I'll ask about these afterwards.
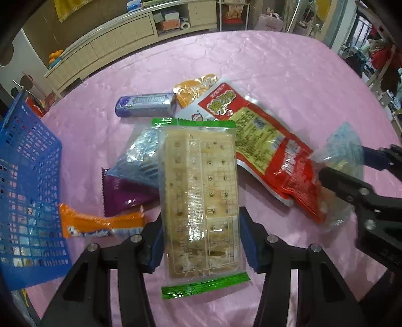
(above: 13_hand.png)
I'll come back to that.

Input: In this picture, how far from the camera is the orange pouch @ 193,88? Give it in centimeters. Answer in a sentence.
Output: Relative to the camera, the orange pouch @ 193,88 sits at a depth of 15.9 cm.
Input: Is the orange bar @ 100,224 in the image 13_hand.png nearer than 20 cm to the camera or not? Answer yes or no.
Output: Yes
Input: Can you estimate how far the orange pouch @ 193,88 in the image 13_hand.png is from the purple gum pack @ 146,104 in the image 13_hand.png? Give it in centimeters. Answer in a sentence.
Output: The Euclidean distance from the purple gum pack @ 146,104 in the image 13_hand.png to the orange pouch @ 193,88 in the image 13_hand.png measures 5.8 cm.
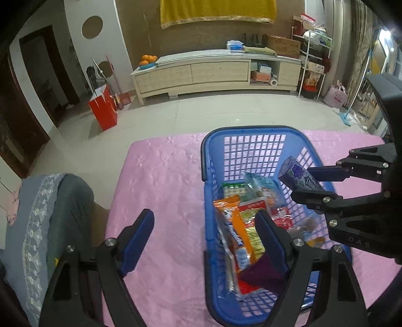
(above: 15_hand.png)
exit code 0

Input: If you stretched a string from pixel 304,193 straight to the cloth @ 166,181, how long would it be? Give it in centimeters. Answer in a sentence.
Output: A string stretched from pixel 304,193 to the cloth @ 166,181 would measure 27.1 cm.
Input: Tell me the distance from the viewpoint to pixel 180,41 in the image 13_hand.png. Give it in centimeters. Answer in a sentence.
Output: In camera coordinates, pixel 180,41 in the image 13_hand.png has a depth of 22.1 cm.
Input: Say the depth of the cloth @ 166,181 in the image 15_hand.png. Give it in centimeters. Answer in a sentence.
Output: The distance between the lens and the cloth @ 166,181 in the image 15_hand.png is 32.7 cm.
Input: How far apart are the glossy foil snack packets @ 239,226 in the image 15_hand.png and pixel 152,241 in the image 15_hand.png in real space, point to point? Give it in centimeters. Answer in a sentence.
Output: The straight-line distance between the glossy foil snack packets @ 239,226 in the image 15_hand.png and pixel 152,241 in the image 15_hand.png is 16.7 cm.
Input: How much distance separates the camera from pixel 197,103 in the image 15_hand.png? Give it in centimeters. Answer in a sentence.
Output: The photo places pixel 197,103 in the image 15_hand.png at a depth of 127.2 cm.
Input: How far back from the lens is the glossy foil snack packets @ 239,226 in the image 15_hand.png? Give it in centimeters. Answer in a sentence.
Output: The glossy foil snack packets @ 239,226 in the image 15_hand.png appears at a camera distance of 17.7 cm.
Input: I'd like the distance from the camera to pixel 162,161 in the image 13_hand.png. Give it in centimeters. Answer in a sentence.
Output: Looking through the camera, pixel 162,161 in the image 13_hand.png is about 9.0 cm away.
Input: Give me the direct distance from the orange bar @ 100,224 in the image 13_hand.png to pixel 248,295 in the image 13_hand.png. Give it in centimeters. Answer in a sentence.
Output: The 3D distance between the orange bar @ 100,224 in the image 13_hand.png and pixel 248,295 in the image 13_hand.png comes to 14.3 cm.
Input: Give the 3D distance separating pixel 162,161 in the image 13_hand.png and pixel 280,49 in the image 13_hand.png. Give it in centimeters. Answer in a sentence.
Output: From pixel 162,161 in the image 13_hand.png to pixel 280,49 in the image 13_hand.png it is 31.8 cm.
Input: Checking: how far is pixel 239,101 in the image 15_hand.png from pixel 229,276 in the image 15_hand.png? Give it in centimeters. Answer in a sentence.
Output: The segment joining pixel 239,101 in the image 15_hand.png and pixel 229,276 in the image 15_hand.png has a length of 134.1 cm.
